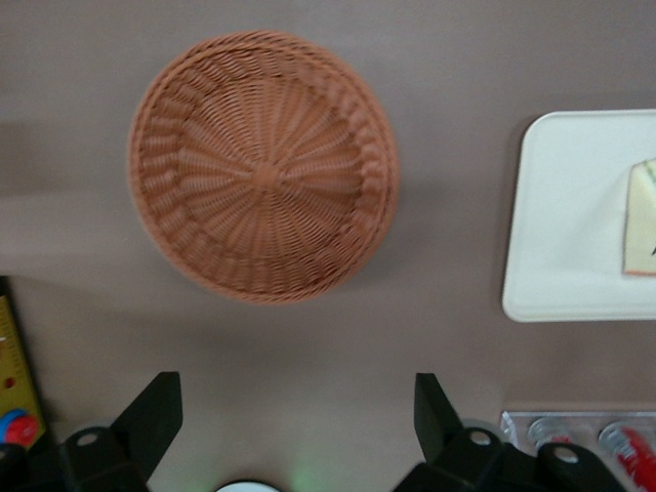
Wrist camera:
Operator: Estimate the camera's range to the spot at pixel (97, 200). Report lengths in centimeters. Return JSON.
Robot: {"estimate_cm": 49.8}
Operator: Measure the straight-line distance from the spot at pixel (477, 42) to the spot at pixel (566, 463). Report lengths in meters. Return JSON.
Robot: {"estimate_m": 0.449}
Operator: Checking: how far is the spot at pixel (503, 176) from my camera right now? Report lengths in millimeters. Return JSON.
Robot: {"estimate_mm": 477}
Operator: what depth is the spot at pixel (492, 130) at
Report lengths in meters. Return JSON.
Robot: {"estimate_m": 0.460}
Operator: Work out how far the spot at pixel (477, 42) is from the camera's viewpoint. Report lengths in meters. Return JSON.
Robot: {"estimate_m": 0.430}
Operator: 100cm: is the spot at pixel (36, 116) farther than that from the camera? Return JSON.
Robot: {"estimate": false}
